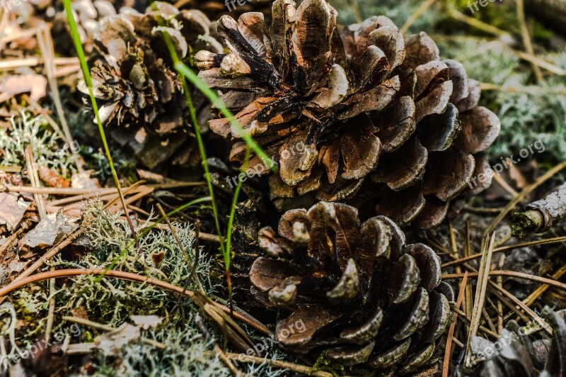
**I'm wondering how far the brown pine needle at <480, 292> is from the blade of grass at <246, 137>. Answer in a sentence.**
The vector from the blade of grass at <246, 137> to the brown pine needle at <480, 292> has a length of 7.9 cm.

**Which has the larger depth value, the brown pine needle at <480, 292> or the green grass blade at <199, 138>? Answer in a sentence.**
Of the brown pine needle at <480, 292> and the green grass blade at <199, 138>, the one sitting further away is the brown pine needle.

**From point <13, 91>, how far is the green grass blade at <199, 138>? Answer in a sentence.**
The segment joining point <13, 91> and the green grass blade at <199, 138> has a length of 8.8 cm.

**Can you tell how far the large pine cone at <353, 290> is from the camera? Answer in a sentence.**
From where the picture was taken, the large pine cone at <353, 290> is about 12.2 cm away.

